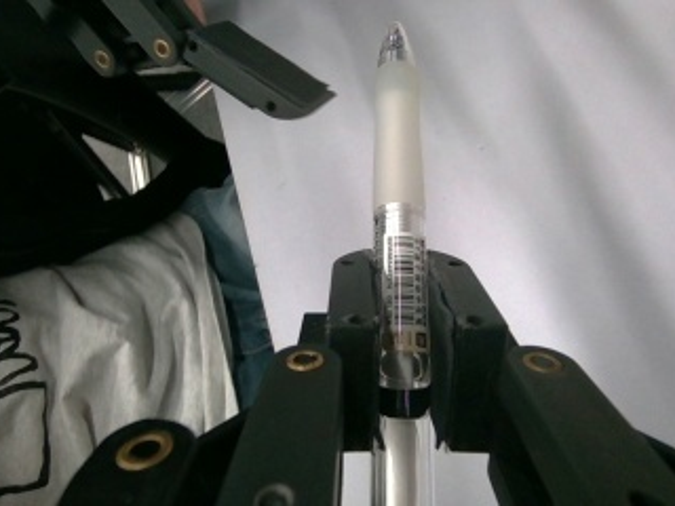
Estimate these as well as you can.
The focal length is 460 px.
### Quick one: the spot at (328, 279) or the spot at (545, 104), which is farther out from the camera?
the spot at (328, 279)

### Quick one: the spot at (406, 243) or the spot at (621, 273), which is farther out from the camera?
the spot at (621, 273)

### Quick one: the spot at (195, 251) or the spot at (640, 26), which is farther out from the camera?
the spot at (195, 251)

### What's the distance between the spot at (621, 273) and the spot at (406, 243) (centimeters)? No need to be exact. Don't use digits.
ten centimetres

